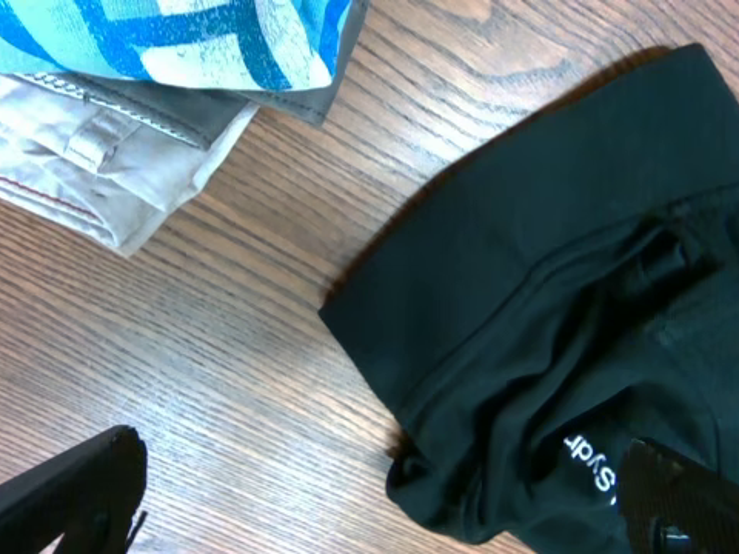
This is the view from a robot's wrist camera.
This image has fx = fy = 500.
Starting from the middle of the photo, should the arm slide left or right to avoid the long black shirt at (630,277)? left
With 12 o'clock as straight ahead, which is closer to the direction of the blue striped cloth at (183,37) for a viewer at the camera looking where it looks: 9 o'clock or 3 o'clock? 9 o'clock
